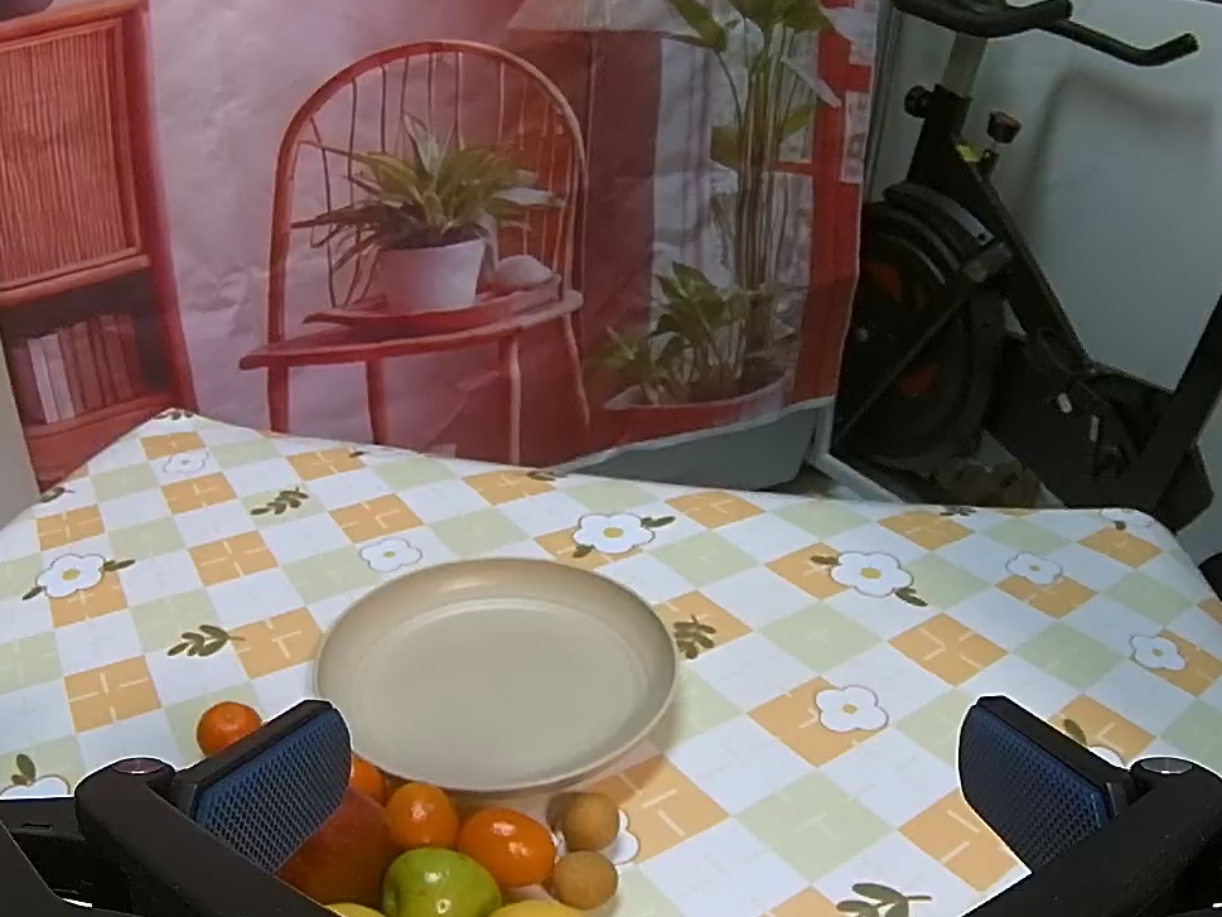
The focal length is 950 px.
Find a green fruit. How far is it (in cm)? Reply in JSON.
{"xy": [442, 893], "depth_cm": 34.3}
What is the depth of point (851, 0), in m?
1.27
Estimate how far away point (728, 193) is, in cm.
131.3
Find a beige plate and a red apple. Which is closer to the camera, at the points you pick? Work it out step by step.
Beige plate: at (483, 676), depth: about 51.4 cm
Red apple: at (343, 859), depth: about 33.9 cm
Depths: 33.9 < 51.4
Answer: red apple
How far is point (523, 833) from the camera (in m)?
0.38
